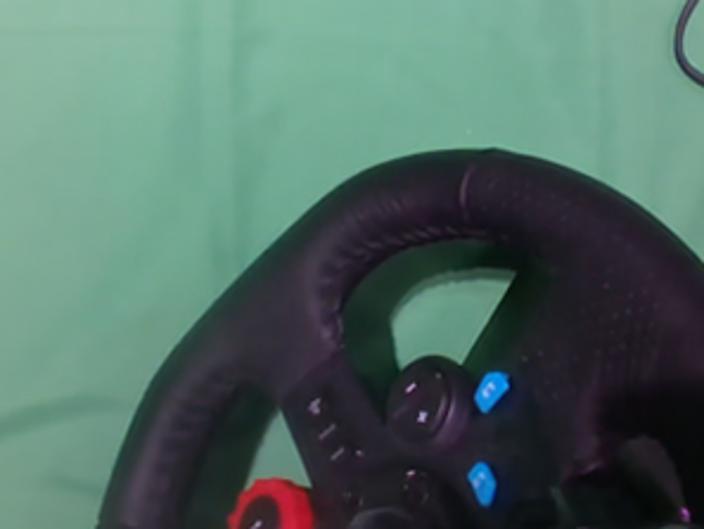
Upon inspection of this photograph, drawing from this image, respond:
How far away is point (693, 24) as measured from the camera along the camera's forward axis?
465 millimetres

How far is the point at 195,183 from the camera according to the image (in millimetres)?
487

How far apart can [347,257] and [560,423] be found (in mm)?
98

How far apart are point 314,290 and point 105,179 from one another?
155 mm

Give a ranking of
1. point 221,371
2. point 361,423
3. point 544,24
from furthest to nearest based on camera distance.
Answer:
point 544,24 > point 221,371 > point 361,423

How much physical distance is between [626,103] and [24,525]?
1.102 ft

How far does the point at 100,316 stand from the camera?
49.5 centimetres

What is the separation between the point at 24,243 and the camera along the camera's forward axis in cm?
49.4

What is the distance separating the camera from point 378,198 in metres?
0.365

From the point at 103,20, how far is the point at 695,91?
0.867 feet

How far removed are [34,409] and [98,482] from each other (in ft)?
0.147

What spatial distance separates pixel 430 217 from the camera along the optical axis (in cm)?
35.5

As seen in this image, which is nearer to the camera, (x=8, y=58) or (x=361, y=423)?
(x=361, y=423)

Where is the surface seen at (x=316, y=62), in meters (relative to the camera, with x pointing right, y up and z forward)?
(-0.016, 0.090, 0.478)

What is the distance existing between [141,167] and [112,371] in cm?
9.4

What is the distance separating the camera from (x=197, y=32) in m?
0.480

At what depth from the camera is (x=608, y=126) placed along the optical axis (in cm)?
47.2

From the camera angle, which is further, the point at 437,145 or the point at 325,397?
the point at 437,145

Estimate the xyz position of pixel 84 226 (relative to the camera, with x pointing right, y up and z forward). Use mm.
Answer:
(-121, 17, 492)

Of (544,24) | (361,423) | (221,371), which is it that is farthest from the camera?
(544,24)

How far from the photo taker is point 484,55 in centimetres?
47.3

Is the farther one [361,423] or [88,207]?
[88,207]

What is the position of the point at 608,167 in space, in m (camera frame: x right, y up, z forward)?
(0.114, 0.043, 0.474)
